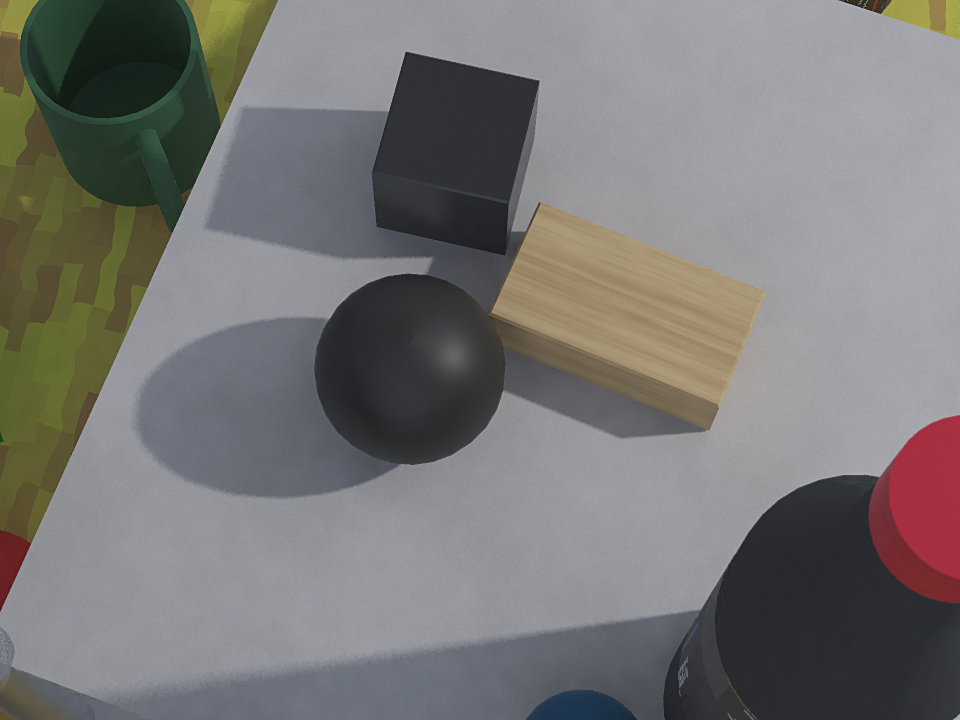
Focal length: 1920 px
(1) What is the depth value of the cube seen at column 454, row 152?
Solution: about 561mm
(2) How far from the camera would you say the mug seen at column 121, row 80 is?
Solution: about 910mm
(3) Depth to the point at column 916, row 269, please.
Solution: about 596mm
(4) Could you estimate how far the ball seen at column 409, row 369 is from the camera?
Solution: about 526mm
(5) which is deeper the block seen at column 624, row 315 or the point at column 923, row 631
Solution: the block seen at column 624, row 315
